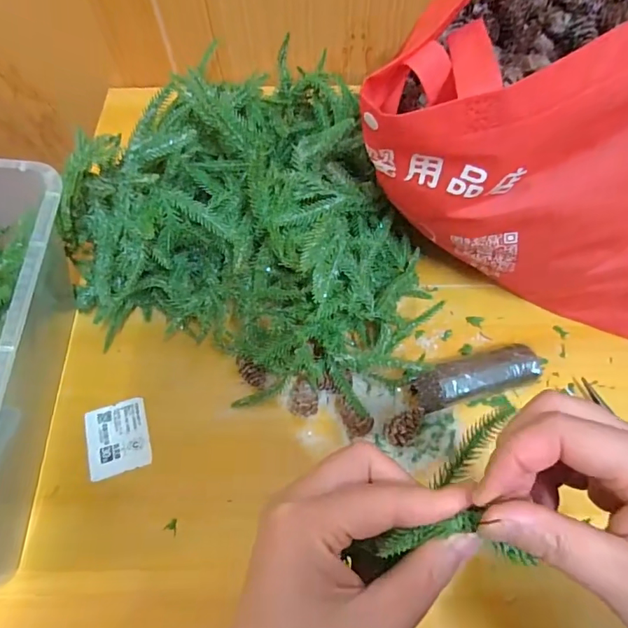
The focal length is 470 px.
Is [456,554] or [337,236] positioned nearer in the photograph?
[456,554]

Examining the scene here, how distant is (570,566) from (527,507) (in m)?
0.023

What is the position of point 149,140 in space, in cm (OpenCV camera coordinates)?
(-14.3, -15.1, 40.9)

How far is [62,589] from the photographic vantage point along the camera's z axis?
0.331 m

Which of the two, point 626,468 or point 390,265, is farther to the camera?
point 390,265

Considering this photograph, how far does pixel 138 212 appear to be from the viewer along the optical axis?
374 mm

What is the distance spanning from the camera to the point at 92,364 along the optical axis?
0.417 m

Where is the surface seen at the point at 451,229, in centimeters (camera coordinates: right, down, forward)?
(10.8, -6.6, 36.8)

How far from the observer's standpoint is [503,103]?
0.255 m

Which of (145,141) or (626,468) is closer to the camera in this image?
(626,468)

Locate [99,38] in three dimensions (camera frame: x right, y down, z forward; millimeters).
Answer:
(-252, -323, 554)

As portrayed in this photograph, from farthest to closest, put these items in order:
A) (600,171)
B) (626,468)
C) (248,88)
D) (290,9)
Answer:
(290,9) > (248,88) > (600,171) > (626,468)

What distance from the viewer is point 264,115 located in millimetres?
445

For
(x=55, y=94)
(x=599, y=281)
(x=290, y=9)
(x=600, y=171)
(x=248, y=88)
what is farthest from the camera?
(x=55, y=94)

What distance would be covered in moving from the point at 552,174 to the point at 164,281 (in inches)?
12.14

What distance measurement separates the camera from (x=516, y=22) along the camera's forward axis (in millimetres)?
425

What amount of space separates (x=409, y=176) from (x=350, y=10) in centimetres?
33.1

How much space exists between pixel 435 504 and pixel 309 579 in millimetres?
55

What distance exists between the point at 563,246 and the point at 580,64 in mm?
135

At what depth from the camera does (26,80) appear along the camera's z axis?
0.609 m

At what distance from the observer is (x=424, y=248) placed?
46.9cm

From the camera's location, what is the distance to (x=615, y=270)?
37.6 centimetres

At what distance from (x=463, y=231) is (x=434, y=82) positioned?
117mm
